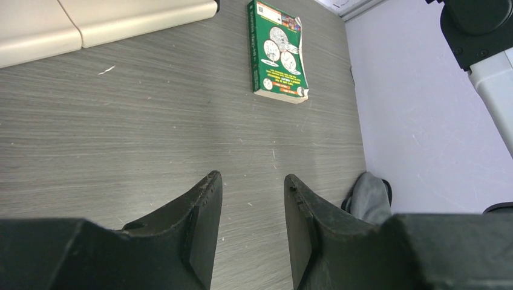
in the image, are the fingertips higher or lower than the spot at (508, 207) higher
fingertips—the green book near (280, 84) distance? 16.0 inches
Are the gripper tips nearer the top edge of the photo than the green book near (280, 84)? no
